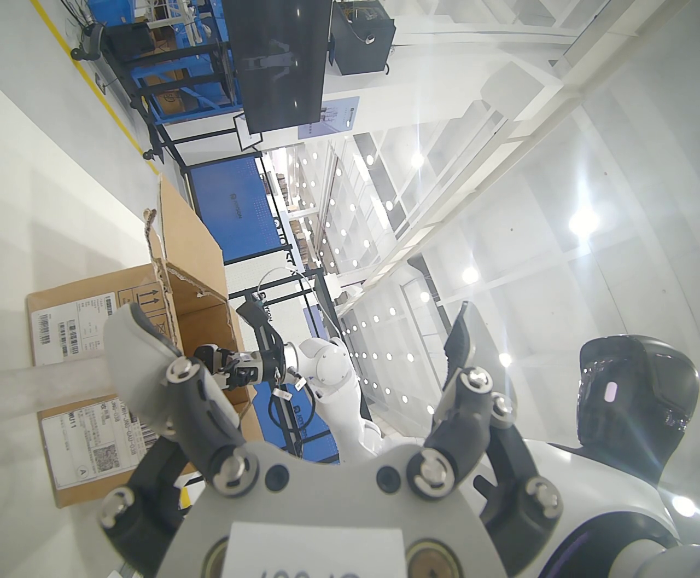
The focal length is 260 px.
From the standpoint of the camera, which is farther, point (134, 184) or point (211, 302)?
point (134, 184)

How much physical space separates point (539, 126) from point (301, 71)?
4368mm

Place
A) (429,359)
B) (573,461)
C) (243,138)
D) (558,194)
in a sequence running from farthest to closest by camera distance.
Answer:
(429,359)
(558,194)
(243,138)
(573,461)

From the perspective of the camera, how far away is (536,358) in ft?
16.70

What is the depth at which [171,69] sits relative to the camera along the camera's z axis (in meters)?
2.29

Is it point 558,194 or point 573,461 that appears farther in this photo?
point 558,194

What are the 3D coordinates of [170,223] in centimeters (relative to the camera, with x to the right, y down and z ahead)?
(-21.3, -9.1, 33.5)

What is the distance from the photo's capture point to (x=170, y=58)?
2.03 m

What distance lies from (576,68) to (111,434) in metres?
6.00

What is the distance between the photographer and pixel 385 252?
6119mm

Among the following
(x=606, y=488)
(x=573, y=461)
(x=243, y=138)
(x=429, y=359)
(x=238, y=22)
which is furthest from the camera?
(x=429, y=359)

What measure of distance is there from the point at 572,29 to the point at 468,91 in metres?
1.56

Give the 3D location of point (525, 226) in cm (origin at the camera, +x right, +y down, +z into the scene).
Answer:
(363.1, -126.8, 482.9)

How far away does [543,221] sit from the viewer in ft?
15.09

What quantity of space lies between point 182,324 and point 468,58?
4.80 metres

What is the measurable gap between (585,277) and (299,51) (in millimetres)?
5430

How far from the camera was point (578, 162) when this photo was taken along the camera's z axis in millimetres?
4172

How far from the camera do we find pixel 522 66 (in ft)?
10.91

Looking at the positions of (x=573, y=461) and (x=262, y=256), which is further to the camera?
(x=262, y=256)

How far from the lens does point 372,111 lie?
368.8cm

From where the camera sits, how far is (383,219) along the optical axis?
587.2cm

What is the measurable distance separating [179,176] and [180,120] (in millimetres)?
733

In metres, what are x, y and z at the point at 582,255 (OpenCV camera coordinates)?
(4.293, -0.666, 4.310)
